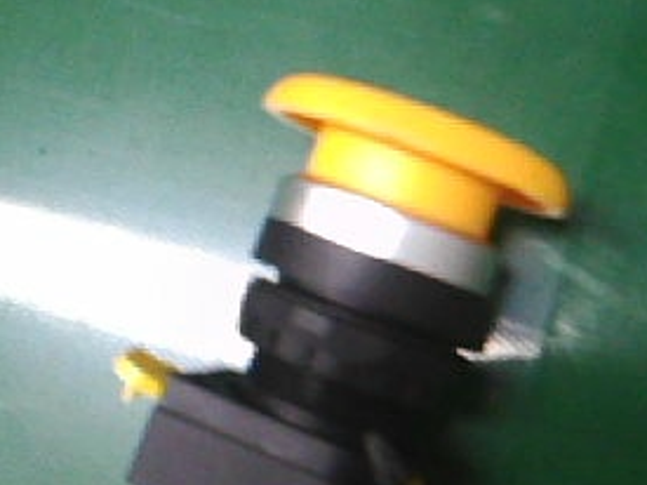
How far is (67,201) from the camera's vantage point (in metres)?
0.168

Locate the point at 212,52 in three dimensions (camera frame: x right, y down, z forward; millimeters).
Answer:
(-16, -27, 167)

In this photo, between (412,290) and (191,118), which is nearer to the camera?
(412,290)

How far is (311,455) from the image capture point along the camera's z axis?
0.398 ft

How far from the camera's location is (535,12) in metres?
0.160

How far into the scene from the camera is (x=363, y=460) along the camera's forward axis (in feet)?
0.410

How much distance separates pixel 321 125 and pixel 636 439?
2.25 inches

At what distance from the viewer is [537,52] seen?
0.159 metres

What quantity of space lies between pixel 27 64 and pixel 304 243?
64mm

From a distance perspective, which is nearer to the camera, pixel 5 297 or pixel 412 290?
pixel 412 290

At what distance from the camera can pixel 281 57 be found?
6.49 inches

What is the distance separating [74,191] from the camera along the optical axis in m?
0.168

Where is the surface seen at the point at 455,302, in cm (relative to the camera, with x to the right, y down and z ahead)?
(1.5, 0.7, 13.0)

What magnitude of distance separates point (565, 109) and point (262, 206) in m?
0.043

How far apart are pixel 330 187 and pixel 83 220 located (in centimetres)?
5.1

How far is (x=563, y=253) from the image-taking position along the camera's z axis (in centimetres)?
15.5

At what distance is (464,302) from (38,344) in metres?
0.067

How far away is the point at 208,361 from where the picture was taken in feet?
0.527

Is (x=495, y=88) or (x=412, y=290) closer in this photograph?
(x=412, y=290)

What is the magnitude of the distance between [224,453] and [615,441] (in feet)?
0.181

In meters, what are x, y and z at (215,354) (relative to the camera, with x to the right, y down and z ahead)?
(-0.015, 0.016, 0.161)
